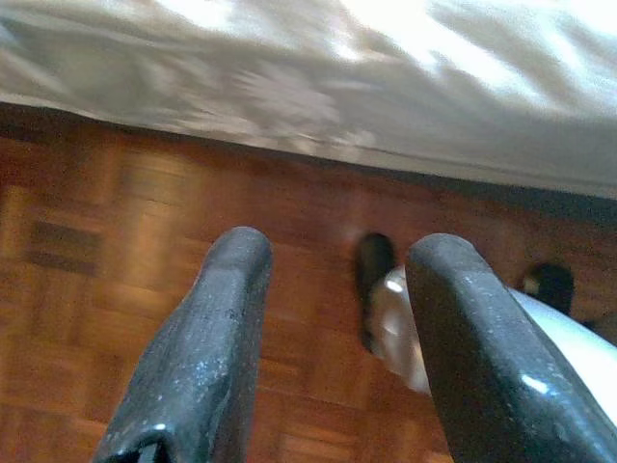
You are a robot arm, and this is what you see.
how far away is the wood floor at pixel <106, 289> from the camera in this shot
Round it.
65 centimetres
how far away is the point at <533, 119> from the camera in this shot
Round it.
27 centimetres
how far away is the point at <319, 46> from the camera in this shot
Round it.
25 centimetres
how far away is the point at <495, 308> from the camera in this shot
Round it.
7 centimetres
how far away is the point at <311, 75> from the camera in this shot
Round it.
27 centimetres
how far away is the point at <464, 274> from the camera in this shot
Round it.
8 centimetres
